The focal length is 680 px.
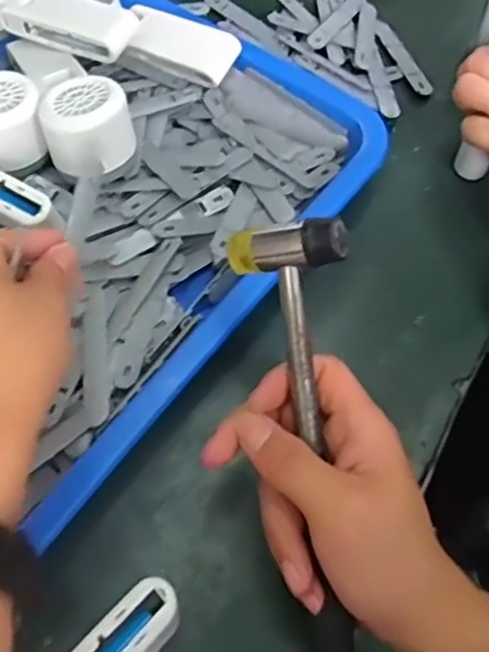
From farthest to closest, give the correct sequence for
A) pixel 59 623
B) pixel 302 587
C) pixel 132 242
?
pixel 132 242, pixel 59 623, pixel 302 587

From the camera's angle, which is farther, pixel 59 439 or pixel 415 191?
pixel 415 191

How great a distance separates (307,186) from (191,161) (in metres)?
0.082

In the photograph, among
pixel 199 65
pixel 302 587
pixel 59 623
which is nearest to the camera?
pixel 302 587

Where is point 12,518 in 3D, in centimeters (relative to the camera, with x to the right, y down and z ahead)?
(-8.6, 7.0, 25.7)

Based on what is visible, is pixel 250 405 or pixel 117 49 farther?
pixel 117 49

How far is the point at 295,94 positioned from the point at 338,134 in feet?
0.155

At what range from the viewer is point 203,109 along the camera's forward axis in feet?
1.646

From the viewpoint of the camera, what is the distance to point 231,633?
374 millimetres

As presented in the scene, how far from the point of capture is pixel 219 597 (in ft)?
1.241

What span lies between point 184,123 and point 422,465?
28.9cm

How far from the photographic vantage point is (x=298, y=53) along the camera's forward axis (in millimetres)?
546

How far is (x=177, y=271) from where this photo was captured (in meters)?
0.440

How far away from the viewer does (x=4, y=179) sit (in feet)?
1.330

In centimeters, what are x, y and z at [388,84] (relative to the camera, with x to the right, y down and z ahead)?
(11.7, -19.4, 53.4)

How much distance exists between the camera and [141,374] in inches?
16.06

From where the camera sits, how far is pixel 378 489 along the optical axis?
320 millimetres

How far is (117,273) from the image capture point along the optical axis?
442 millimetres

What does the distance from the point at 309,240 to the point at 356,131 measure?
0.189m

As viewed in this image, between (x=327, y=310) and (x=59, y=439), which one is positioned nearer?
(x=59, y=439)

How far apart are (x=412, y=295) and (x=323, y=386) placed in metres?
0.140

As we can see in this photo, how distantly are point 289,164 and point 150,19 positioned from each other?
16.4 centimetres

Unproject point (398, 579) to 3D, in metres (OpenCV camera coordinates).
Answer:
(0.066, 0.109, 0.323)
